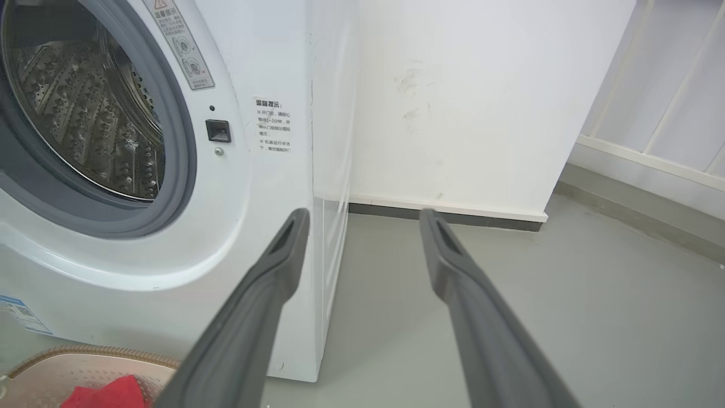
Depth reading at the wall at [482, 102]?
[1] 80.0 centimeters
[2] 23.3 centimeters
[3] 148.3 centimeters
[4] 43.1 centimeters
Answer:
[1]
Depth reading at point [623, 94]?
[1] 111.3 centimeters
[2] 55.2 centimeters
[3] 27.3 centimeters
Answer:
[1]
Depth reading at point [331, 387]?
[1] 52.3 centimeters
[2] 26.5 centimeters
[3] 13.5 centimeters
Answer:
[1]
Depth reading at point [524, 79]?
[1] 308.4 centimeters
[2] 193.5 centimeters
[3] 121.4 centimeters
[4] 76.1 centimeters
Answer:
[4]
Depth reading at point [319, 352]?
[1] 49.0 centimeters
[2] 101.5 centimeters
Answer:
[1]
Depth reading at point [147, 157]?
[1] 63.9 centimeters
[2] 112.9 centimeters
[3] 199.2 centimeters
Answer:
[1]
